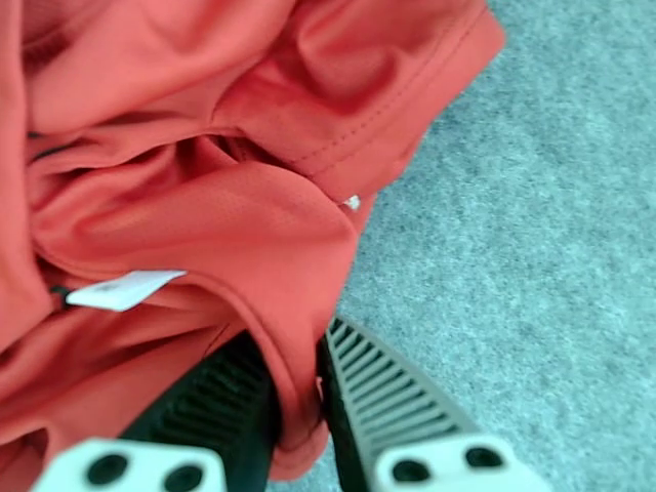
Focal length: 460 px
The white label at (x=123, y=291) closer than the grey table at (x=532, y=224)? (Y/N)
Y.
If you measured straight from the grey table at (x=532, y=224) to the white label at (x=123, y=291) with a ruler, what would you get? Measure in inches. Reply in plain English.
I'd say 5.3 inches.
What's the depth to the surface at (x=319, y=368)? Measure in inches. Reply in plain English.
The camera is 4.5 inches from the surface at (x=319, y=368).
